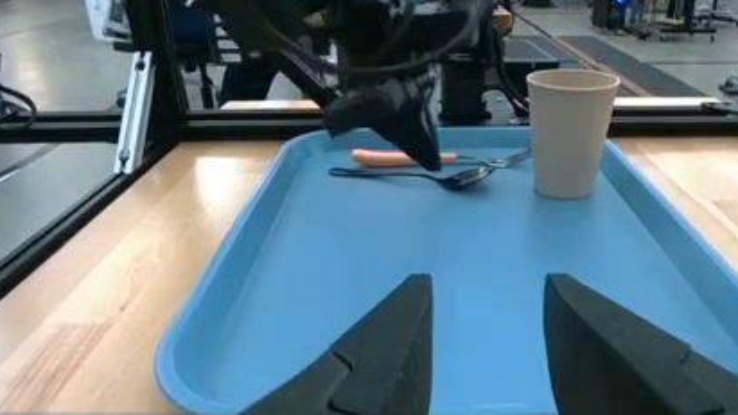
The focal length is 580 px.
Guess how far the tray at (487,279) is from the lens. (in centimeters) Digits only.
40.7
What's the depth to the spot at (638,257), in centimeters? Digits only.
41.2
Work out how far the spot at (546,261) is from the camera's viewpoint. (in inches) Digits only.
16.7
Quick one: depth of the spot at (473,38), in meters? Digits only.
0.452
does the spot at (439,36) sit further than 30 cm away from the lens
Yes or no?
Yes.
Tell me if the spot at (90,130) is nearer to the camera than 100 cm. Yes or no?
Yes.
